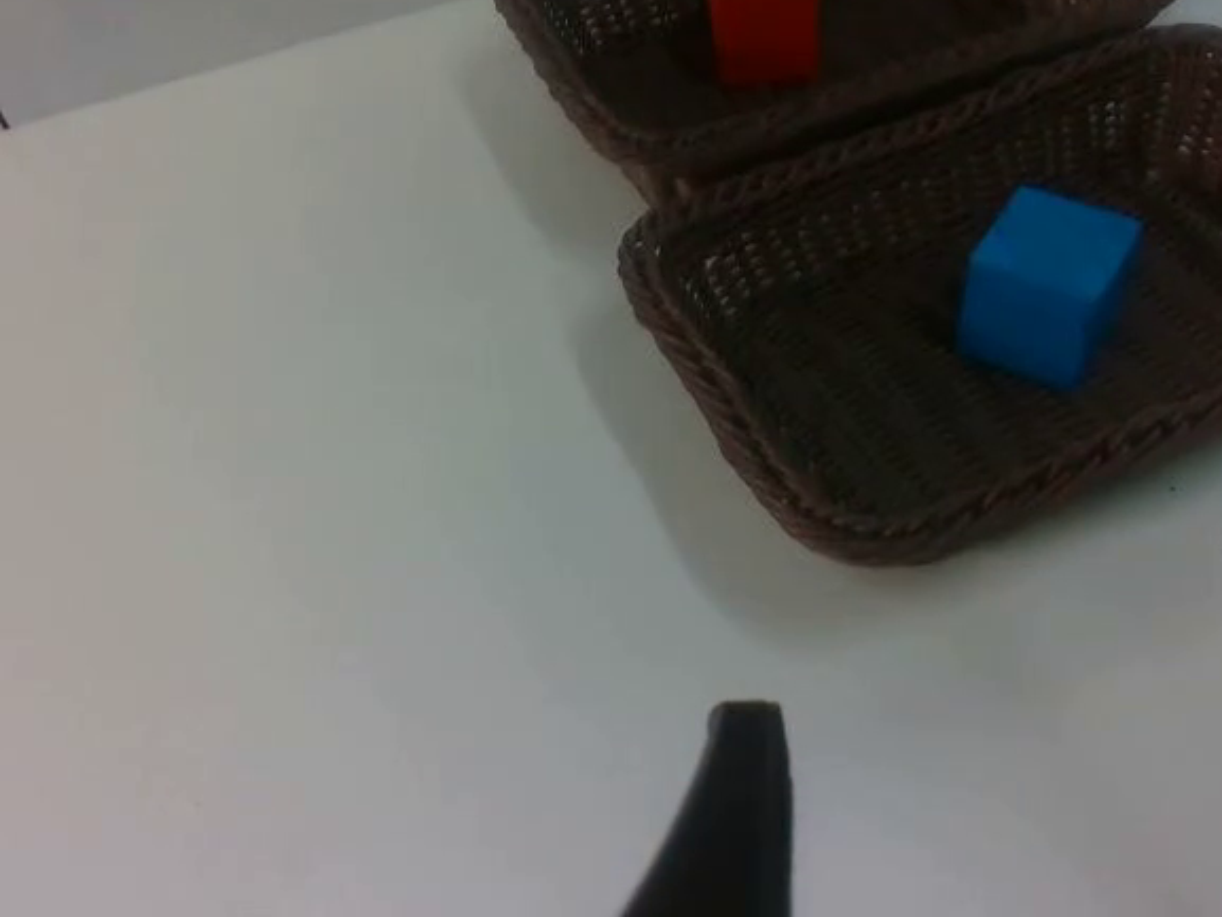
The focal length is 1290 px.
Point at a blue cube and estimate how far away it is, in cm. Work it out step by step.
Location: (1051, 261)
Opposite edges: (1015, 372), (1072, 201)
Size in the image = √((1072 - 1015)² + (372 - 201)²) = 180 px
True size ≈ 6.8 cm
Distance = focal length × true size / size in the image = 1290 × 6.8 / 180 = 48.7 cm
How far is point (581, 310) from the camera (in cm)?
57.2
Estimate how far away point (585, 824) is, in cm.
41.8
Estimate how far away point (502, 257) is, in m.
0.598
